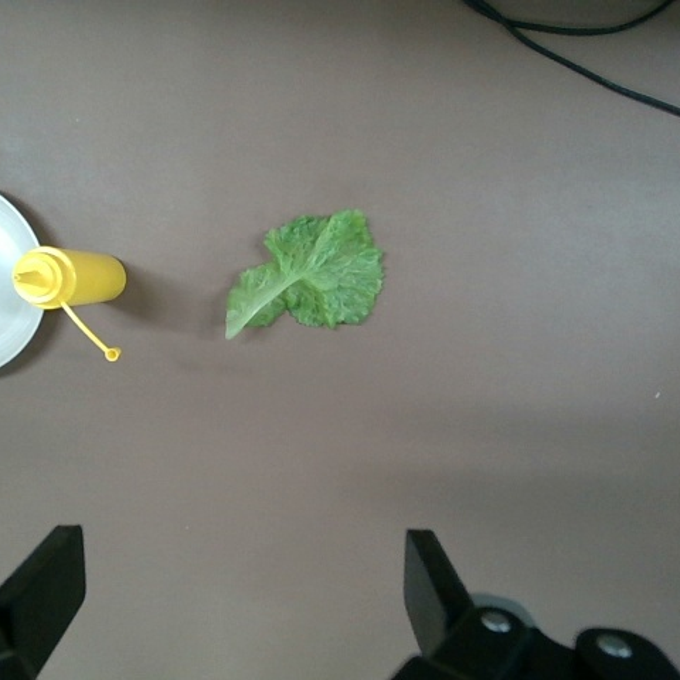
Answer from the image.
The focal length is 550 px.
Which sideways nudge to the green lettuce leaf is the risky one with the translucent yellow squeeze bottle near column 53, row 276 nearby, left or right from the camera's view?
left

Would a small rightward step of the gripper, as seen by the wrist camera, shrink its side-to-side gap to the translucent yellow squeeze bottle near column 53, row 276?
no

